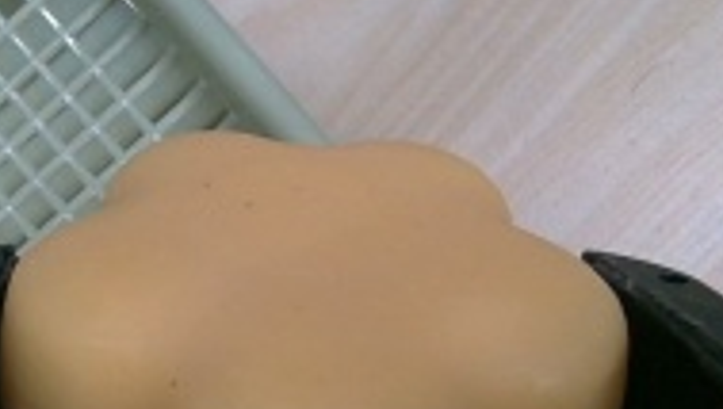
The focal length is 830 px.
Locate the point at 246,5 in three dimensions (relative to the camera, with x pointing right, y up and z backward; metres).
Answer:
(-0.028, 0.047, -0.203)

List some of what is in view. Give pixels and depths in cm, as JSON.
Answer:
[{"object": "soap", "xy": [311, 380], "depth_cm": 7.1}]

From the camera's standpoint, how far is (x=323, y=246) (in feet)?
0.282

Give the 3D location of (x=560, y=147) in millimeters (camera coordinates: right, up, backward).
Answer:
(46, 13, -210)

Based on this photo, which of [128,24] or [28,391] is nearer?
[28,391]

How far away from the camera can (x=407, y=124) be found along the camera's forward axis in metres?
0.206

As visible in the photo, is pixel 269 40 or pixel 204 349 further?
pixel 269 40

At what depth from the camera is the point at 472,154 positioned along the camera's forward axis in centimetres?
20.7

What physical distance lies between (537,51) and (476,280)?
136mm

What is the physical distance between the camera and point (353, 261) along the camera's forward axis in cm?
8.5

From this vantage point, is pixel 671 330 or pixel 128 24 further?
pixel 128 24

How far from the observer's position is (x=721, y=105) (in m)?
0.215

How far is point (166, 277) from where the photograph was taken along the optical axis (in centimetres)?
8.0

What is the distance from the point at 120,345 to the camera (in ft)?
0.241

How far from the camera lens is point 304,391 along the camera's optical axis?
0.229ft

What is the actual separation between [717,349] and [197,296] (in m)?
0.049

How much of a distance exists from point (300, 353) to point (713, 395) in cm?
3.9

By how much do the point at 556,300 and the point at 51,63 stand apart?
0.452 feet
